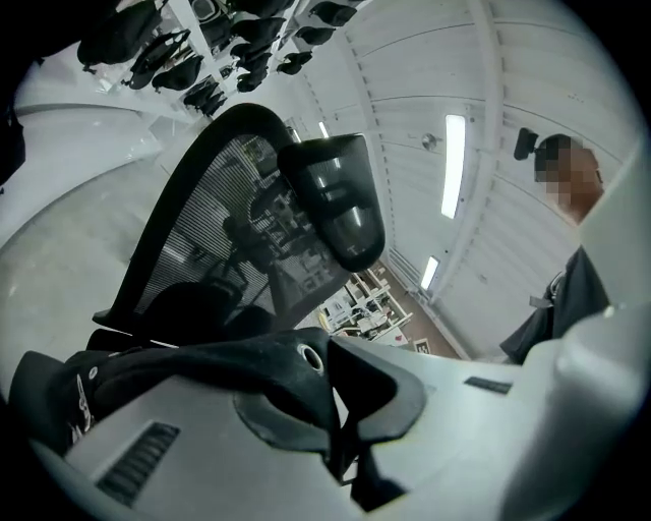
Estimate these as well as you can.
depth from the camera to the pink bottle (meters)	not in this picture
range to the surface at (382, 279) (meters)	4.648
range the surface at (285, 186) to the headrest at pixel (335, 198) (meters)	0.097
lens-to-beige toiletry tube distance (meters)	not visible
